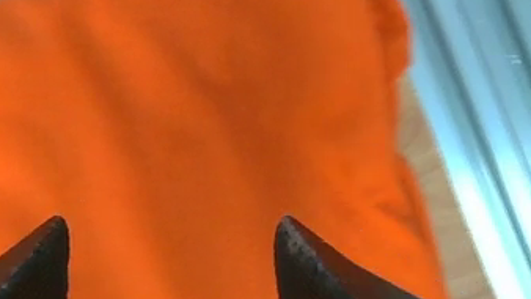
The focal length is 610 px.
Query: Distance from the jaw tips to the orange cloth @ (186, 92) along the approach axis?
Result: Approximately 7.9 centimeters.
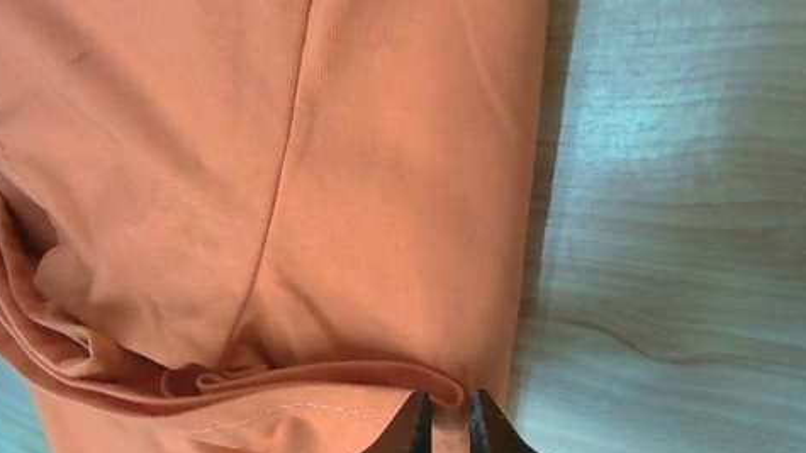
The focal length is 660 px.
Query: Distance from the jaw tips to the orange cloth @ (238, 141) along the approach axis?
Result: Approximately 3.9 centimeters.
